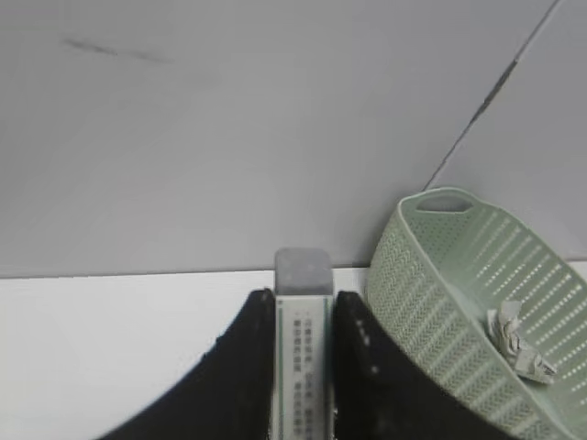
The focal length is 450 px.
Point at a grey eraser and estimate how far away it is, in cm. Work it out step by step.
Pixel: (303, 268)
Endpoints: (275, 271), (332, 271)
Size in the image = 332 − 275 = 57 px
True size ≈ 1.4 cm
Distance from the camera = focal length × true size ÷ size in the image = 450 × 1.4 ÷ 57 = 11.1 cm
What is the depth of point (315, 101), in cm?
27.8
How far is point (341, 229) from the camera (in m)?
0.374
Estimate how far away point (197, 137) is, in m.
0.267
